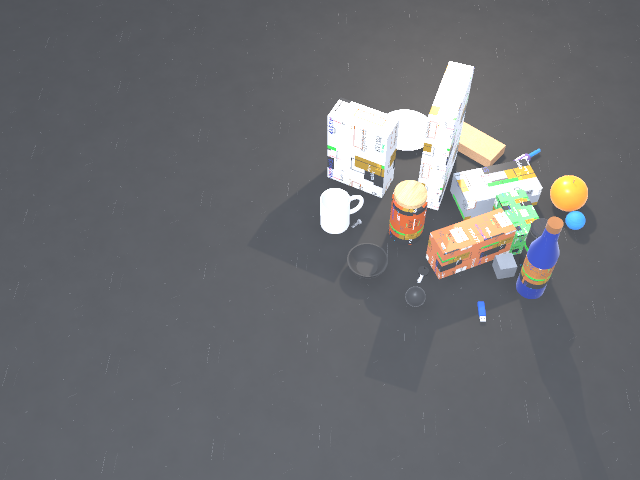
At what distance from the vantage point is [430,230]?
1764mm

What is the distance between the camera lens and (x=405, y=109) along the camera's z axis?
1.960 metres

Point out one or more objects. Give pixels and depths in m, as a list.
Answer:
- bottle (540,261): 1.546 m

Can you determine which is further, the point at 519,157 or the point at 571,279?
the point at 519,157

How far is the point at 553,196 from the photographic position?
1764 millimetres

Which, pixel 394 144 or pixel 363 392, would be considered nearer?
pixel 363 392

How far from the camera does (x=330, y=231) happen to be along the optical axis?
1.754 metres

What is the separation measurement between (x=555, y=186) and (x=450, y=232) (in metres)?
0.302

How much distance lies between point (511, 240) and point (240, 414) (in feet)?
2.237

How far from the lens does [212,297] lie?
1664mm

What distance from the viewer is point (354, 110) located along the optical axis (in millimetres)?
1700

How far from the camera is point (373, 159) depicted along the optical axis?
1.728 m

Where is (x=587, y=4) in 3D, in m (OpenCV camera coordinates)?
(0.767, -0.676, 2.230)

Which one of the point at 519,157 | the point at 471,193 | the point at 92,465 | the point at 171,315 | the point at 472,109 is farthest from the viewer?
the point at 472,109

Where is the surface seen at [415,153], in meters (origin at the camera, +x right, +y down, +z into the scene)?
(0.234, -0.211, 1.901)

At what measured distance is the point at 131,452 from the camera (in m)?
1.465

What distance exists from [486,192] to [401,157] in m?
0.248

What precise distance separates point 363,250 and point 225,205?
0.346m
